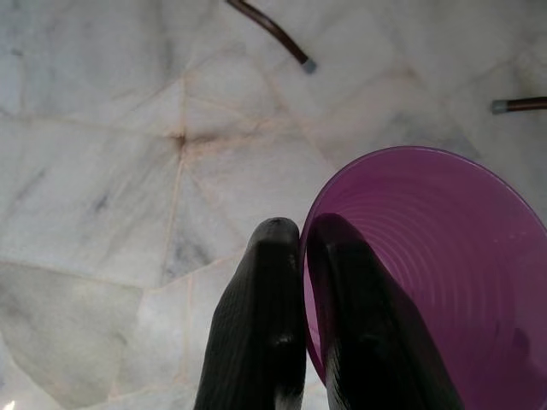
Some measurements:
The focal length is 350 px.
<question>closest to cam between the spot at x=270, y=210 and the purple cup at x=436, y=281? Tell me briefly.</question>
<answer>The closer one is the purple cup at x=436, y=281.</answer>
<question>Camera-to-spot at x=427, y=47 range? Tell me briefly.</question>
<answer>I'd say 82.0 cm.</answer>
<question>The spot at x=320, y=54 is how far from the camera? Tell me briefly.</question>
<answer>It's 76.2 cm away.</answer>
